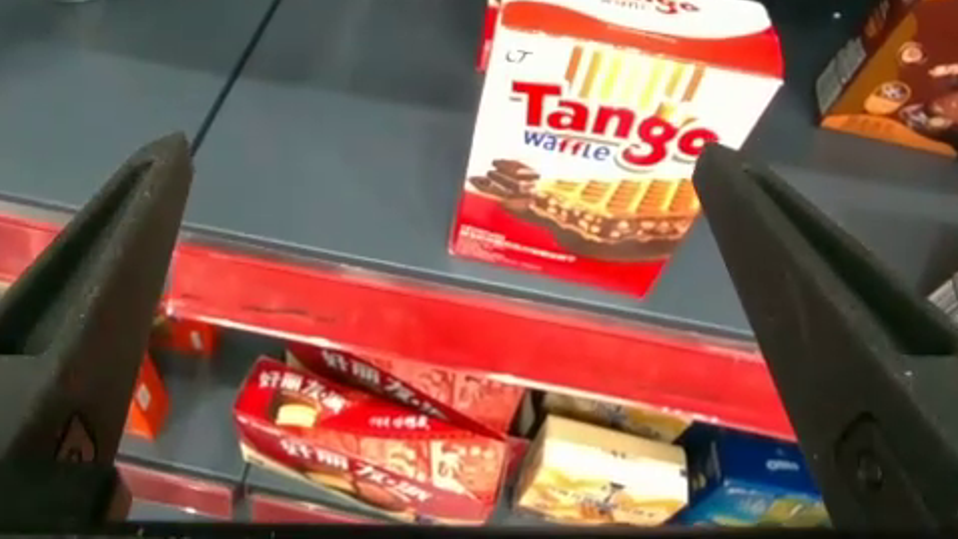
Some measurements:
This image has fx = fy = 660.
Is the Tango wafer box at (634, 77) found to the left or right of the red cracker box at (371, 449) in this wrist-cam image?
right

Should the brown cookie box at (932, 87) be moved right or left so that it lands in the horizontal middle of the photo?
left

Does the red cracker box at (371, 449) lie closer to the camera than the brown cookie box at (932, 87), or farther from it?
farther

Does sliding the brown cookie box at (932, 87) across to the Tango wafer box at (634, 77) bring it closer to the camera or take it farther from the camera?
closer

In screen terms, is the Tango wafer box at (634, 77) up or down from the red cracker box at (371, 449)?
up

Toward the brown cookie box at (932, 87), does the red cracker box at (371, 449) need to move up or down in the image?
up

